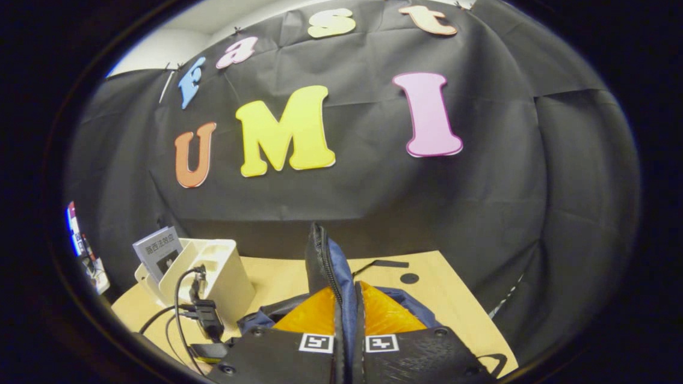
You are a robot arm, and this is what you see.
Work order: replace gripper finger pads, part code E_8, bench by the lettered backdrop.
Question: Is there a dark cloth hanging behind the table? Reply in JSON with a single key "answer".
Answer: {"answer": "yes"}

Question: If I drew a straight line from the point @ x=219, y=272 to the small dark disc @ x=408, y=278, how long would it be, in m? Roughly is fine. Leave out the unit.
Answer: 0.50

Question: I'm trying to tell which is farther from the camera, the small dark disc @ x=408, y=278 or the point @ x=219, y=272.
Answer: small dark disc

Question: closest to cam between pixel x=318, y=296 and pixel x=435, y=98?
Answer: pixel x=318, y=296

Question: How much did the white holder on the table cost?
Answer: I can't tell what the holder cost from a photo.

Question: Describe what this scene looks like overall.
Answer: A wide-angle view shows a light wooden table in front of a black cloth with large colourful letters on it. A white holder and some black cables sit on the left of the table. Gripper fingers with orange parts and black-and-white square markers reach in from the bottom.

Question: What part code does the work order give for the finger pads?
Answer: The work order gives the part code E_8.

